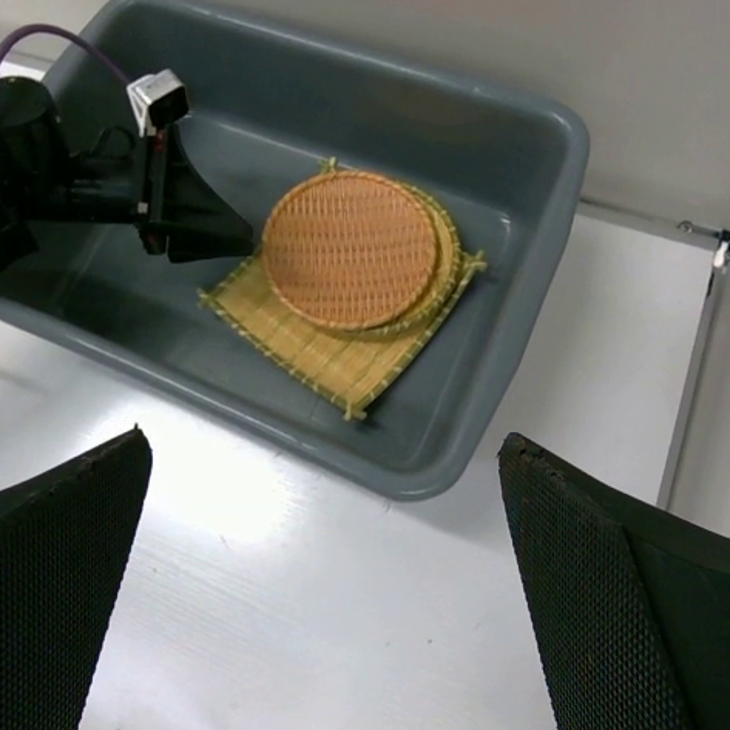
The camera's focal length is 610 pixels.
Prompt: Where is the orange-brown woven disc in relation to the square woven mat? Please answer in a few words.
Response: On top of the mat.

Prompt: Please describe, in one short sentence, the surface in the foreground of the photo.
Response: The surface in the foreground is smooth, white and somewhat shiny.

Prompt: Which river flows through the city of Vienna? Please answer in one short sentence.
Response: The Danube flows through Vienna.

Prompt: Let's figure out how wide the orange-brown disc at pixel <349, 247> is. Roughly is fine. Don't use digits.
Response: one hundred seventy-nine millimetres

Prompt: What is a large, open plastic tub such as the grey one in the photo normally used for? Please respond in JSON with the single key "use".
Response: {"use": "holding, storing or carrying items"}

